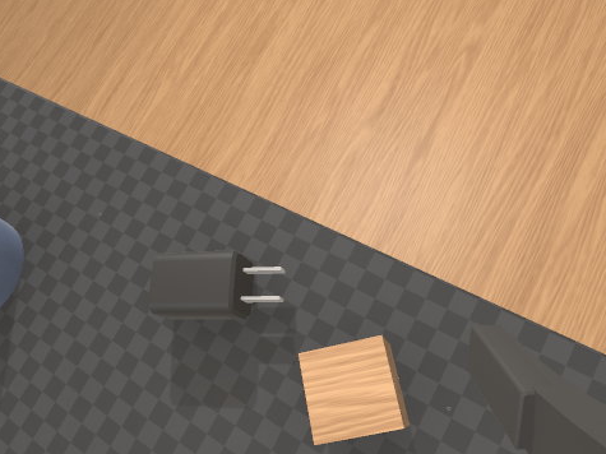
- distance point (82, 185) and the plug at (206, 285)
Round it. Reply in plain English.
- About 0.12 meters, straight-line.
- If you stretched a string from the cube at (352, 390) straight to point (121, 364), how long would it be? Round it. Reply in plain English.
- My estimate is 0.12 meters.
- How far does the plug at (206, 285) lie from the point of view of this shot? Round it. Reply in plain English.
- 0.21 meters from the camera.
